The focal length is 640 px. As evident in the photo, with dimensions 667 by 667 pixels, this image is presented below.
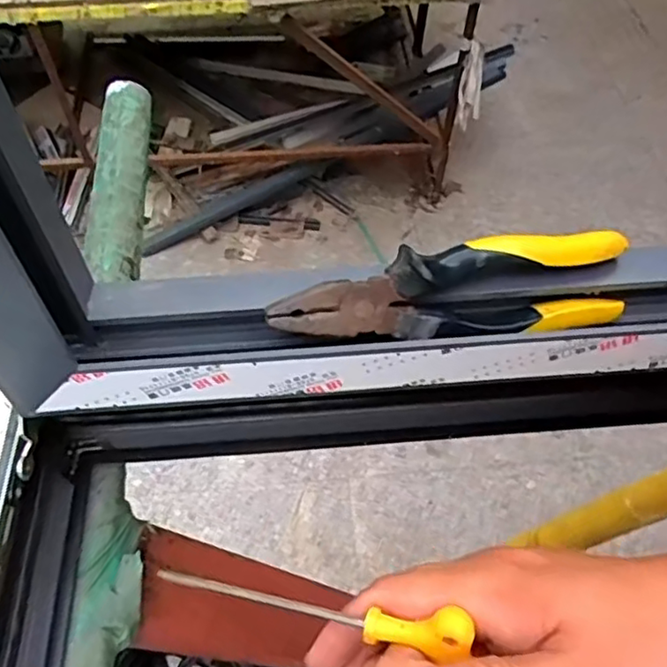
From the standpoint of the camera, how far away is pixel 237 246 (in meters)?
2.131

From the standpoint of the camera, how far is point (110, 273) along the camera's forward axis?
572 millimetres

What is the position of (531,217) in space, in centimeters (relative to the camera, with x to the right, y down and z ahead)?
(67.8, -39.7, 219.9)

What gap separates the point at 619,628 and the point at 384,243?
197.6cm

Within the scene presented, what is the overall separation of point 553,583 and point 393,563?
51.76 inches

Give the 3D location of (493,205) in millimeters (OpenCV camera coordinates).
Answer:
(548, -439, 2195)

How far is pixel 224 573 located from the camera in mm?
550

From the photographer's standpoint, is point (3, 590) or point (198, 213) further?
point (198, 213)

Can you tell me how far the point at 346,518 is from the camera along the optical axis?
159.0 centimetres

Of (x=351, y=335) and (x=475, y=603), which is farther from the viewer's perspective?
(x=351, y=335)

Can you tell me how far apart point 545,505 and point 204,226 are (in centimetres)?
139.1

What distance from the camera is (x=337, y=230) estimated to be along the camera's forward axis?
216.1cm

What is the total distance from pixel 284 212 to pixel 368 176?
1.168 ft

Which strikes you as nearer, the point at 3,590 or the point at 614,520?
the point at 3,590

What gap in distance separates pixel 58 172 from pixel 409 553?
1.617 metres

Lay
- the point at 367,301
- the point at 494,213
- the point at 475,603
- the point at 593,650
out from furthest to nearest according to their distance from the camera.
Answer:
the point at 494,213 → the point at 367,301 → the point at 475,603 → the point at 593,650

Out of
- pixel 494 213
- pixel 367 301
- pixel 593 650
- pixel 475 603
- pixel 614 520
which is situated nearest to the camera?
pixel 593 650

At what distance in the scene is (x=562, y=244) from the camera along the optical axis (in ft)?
1.155

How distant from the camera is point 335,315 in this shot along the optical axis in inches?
13.34

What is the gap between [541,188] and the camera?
7.362 ft

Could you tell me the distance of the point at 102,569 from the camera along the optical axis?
430mm

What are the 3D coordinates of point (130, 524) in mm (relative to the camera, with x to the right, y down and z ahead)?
(-148, 139, 469)

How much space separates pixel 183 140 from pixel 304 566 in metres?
1.681
